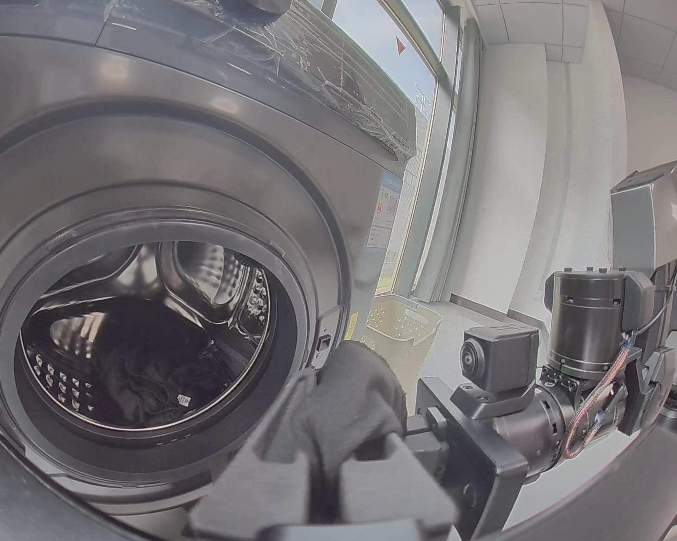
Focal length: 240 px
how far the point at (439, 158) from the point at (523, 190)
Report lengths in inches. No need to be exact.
33in
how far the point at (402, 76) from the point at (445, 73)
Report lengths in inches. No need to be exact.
28in
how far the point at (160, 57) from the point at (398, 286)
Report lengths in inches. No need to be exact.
85in
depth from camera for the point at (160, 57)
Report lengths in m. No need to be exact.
0.08m
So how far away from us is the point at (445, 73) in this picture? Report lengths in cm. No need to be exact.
158cm
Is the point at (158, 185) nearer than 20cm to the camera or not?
yes
